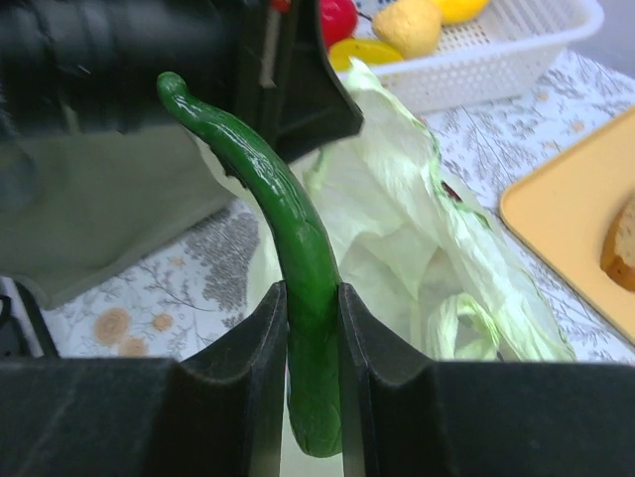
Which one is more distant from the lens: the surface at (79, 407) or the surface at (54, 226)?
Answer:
surface at (54, 226)
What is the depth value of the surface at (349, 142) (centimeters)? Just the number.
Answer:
27.2
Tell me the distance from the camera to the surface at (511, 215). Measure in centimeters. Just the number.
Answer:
39.6
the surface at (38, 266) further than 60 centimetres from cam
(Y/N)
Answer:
N
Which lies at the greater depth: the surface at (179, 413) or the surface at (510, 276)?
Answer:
surface at (510, 276)
